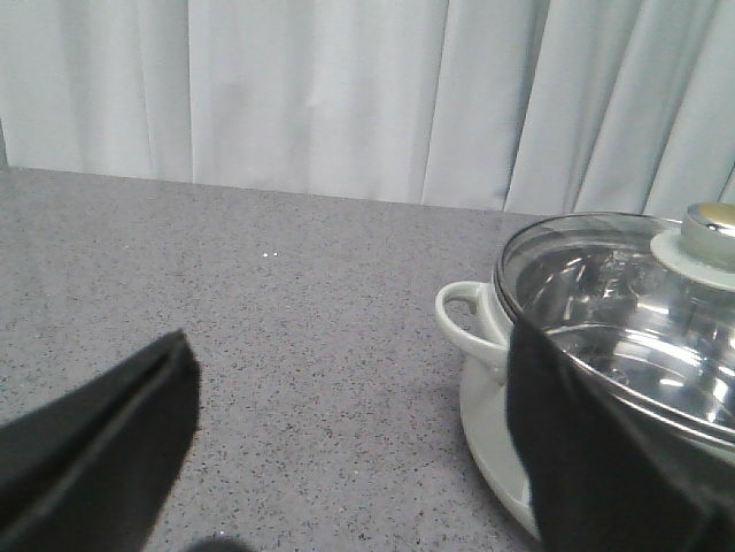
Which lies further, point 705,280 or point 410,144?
point 410,144

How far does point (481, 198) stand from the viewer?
0.787 metres

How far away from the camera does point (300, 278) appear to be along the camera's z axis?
1.953 feet

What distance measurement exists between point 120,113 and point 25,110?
12.5 centimetres

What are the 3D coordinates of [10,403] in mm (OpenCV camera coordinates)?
(-260, 111, 413)

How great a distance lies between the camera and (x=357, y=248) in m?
0.664

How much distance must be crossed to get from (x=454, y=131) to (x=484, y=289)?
1.359ft

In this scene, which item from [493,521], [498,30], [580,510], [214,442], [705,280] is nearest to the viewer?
[580,510]

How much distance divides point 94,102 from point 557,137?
0.604 m

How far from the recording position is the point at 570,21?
26.20 inches

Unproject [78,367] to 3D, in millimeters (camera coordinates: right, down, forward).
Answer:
(-230, 93, 451)

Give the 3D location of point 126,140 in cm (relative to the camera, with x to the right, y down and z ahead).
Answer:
(-32.5, -14.8, 76.3)

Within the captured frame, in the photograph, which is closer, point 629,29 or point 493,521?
point 493,521

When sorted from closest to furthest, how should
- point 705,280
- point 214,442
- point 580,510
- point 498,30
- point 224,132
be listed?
point 580,510, point 705,280, point 214,442, point 498,30, point 224,132

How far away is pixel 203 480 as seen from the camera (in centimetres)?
36.8

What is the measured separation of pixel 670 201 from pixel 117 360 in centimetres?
71.2

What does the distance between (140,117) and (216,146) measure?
0.102m

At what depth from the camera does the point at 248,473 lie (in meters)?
0.375

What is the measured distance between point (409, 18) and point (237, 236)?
330 mm

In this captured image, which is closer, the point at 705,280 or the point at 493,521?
the point at 705,280

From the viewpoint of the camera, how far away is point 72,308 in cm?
51.8

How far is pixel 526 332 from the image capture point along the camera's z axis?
10.9 cm

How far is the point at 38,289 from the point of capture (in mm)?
540
